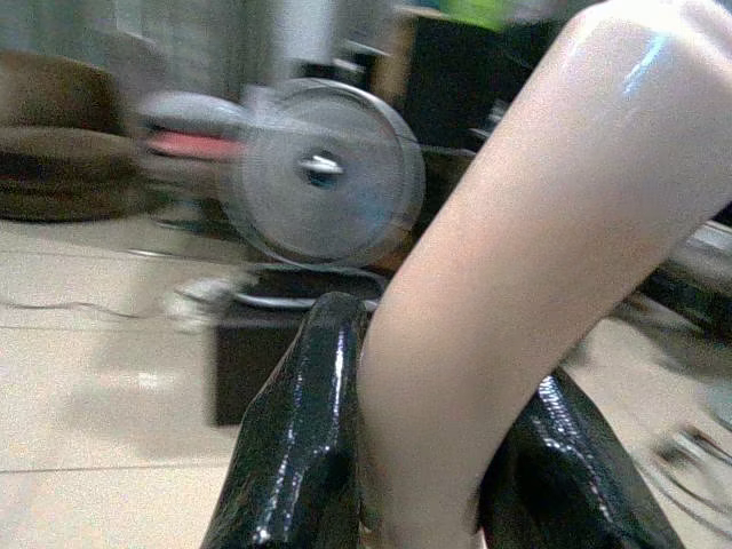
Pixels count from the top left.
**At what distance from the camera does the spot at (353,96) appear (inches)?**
About 40.1 in

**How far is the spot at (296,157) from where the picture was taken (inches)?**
About 38.9 in

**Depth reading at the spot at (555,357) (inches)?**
About 2.4 in

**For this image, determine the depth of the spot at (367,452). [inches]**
About 2.6 in

